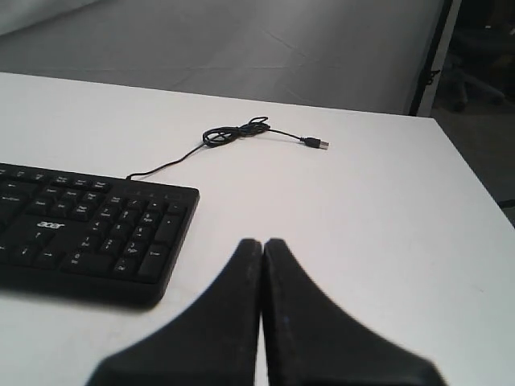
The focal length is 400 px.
Measured from the fingertips, the keyboard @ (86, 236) is 25.8 cm away.
